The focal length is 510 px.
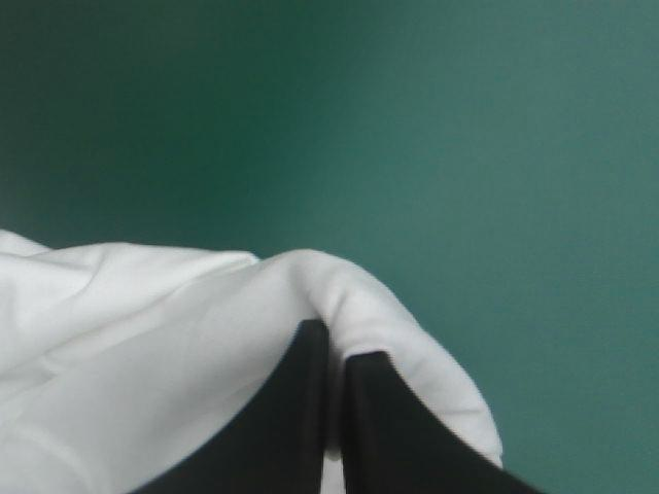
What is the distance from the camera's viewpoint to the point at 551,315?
0.774ft

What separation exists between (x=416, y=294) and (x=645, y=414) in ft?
0.363

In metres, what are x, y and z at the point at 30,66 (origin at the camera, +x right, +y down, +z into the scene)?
(-0.157, -0.083, 0.271)

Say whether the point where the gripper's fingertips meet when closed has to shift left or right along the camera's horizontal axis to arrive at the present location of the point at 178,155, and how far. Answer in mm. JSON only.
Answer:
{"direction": "left", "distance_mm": 77}

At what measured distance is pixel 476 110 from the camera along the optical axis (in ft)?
0.837

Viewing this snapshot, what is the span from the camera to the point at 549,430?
0.227m

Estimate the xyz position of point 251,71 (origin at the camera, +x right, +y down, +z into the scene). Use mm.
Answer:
(-40, -79, 265)

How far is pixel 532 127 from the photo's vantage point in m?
0.252

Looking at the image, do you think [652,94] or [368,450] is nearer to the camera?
[368,450]

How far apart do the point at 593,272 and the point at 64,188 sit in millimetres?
260

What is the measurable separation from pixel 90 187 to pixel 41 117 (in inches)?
1.85

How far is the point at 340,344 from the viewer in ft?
0.348

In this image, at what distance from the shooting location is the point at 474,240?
244mm

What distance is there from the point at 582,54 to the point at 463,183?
0.090m

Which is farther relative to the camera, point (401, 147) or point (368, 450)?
point (401, 147)

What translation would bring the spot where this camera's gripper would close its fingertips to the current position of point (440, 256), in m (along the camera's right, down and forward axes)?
(0.052, -0.016, 0.121)

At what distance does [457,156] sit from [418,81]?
0.144ft

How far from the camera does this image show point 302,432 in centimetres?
7.4

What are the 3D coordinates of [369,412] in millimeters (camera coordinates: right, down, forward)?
(6, 30, 80)

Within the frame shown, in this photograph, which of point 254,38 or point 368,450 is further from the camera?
point 254,38

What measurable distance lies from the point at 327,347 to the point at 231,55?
0.204 m

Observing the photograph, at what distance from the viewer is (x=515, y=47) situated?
26.0 centimetres

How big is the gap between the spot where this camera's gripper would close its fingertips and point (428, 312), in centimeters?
12.6

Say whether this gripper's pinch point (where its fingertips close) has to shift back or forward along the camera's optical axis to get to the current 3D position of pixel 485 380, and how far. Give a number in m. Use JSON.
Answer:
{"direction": "forward", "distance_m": 0.111}

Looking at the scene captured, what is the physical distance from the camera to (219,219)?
0.253m
